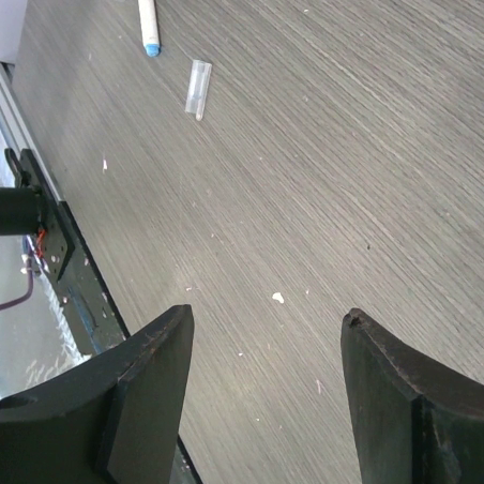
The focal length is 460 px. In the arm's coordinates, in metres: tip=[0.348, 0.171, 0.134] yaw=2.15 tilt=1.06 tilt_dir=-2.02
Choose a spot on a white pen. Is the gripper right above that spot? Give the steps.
White pen: at (147, 34)
Spot straight below the gripper: (430, 289)
Error right in the picture ≈ -0.249 m
Error up in the picture ≈ 0.206 m
Picture right, in the arm's axes = (cos(yaw), sin(yaw)) = (cos(2.15), sin(2.15)) = (-0.547, 0.837)
Picture up, in the arm's axes = (-sin(yaw), cos(yaw)) = (-0.837, -0.547)
Move = error right × picture right + error up × picture up = -0.249 × (-0.547, 0.837) + 0.206 × (-0.837, -0.547) = (-0.036, -0.321) m
New position = tip + move = (0.348, 0.171) + (-0.036, -0.321) = (0.312, -0.150) m
Distance to move = √((-0.036)² + (-0.321)²) = 0.323 m
Lined up (within 0.02 m)? 0.323 ≥ 0.02, so no
